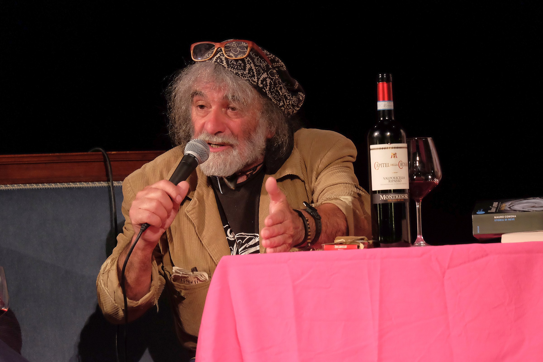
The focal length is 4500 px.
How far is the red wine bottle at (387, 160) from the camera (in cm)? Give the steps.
Edges: (383, 73), (392, 246)
Real span ~ 33.2 cm
Span in the image = sqrt((392 - 383)**2 + (246 - 73)**2) = 173 px
Depth = focal length * real span / span in the image = 4500 * 33.2 / 173 = 863.6 cm
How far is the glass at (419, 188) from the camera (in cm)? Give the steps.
Edges: (423, 137), (428, 246)
Real span ~ 21.0 cm
Span in the image = sqrt((428 - 423)**2 + (246 - 137)**2) = 109 px
Depth = focal length * real span / span in the image = 4500 * 21.0 / 109 = 867.0 cm
